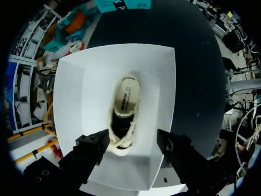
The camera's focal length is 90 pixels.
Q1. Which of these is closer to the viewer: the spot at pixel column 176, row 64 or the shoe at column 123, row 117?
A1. shoe at column 123, row 117

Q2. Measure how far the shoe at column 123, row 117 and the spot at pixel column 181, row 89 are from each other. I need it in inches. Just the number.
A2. 8.5

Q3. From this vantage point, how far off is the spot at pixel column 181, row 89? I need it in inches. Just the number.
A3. 10.4

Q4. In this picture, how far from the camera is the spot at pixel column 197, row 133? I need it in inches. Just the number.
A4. 10.3

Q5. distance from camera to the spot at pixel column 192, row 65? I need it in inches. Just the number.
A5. 9.9

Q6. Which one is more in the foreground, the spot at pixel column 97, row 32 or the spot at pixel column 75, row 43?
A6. spot at pixel column 97, row 32

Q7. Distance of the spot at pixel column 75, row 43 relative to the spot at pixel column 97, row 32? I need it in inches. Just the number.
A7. 48.4

